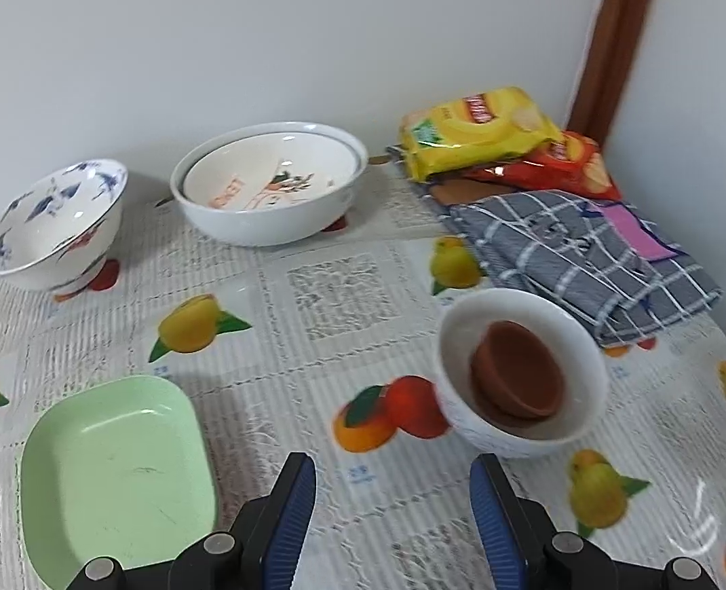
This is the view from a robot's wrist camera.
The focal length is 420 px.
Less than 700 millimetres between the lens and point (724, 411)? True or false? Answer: True.
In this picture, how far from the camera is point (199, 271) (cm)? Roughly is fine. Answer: 37 centimetres.
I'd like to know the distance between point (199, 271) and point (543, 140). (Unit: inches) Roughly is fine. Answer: 15 inches.
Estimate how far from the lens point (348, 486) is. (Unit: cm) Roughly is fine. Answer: 24 centimetres.
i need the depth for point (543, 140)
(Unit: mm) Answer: 421 millimetres.
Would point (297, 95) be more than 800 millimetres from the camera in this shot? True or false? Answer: False.
